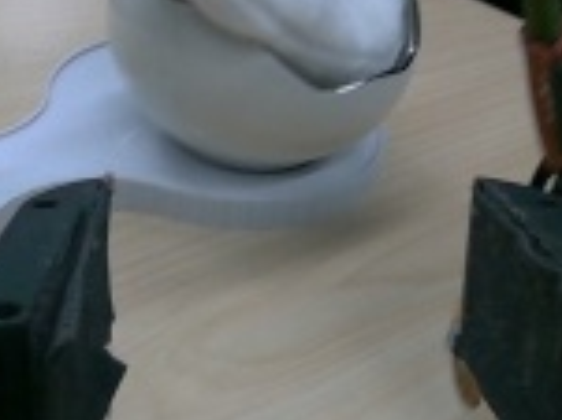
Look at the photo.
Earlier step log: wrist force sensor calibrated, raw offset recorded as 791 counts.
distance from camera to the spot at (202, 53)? 290 mm
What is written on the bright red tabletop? The tabletop isn't red; it's light wood-coloured, with no writing visible.
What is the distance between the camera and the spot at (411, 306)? 323 mm
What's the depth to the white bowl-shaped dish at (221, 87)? 295 mm
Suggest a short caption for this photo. Gripper facing a rounded container on a table
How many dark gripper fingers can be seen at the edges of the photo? Two dark gripper fingers can be seen.
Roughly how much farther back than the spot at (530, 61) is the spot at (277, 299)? 121 mm
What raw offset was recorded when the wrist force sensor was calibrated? 791 counts
